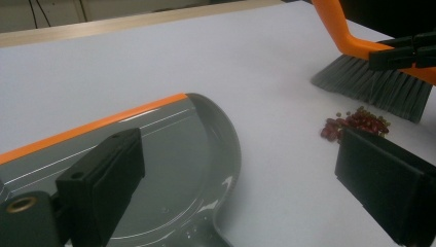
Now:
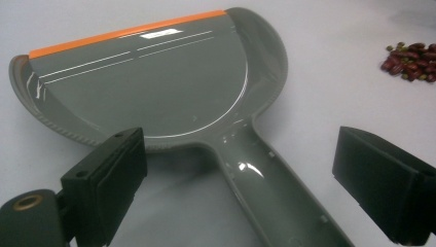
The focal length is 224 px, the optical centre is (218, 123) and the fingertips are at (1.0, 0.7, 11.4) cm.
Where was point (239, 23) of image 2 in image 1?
[199, 105]
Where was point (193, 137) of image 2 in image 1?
[162, 233]
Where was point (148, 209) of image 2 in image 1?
out of view
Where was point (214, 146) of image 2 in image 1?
[180, 242]
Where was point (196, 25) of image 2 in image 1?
[165, 109]
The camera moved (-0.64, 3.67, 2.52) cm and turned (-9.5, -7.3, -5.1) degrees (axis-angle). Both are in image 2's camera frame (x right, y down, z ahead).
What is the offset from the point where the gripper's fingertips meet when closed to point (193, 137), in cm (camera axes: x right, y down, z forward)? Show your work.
Match in image 1: (162, 233)
Lens distortion: small
Without the rotation = (162, 233) rotated by (9.5, 7.3, 5.1) degrees = (187, 184)
Disparity in y = 184 - 137 = 47 px
Pixels from centre = 184 - 123 = 61 px
Depth = (focal length × move down - pixels from centre × move ahead) / disparity = (224 × 3.67 - 61 × 2.52) / 47 = (822.08 - 153.72) / 47 = 668.36 / 47 = 14.2 cm
Right of the camera = (x - centre x) × depth / focal length = (193 - 218) × 14.2 / 224 = -1.6 cm
Down from the camera = (y - centre y) × depth / focal length = (137 - 123) × 14.2 / 224 = 0.9 cm
Offset = (right, down, depth) - fingertips = (-1.6, 0.9, 14.2) - (1.0, 0.7, 11.4) = (-2.6, 0.2, 2.8) cm
Between the fingers? no
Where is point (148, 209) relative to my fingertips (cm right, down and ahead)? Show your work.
Match in image 1: out of view, so can't triangulate
Depth by eye ≈ 12.1 cm
Right of the camera = (x - centre x) × depth / focal length = (148 - 218) × 12.1 / 224 = -3.8 cm
Down from the camera = (y - centre y) × depth / focal length = (209 - 123) × 12.1 / 224 = 4.6 cm
Offset = (right, down, depth) - fingertips = (-3.8, 4.6, 12.1) - (1.0, 0.7, 11.4) = (-4.8, 3.9, 0.7) cm
Between the fingers? no
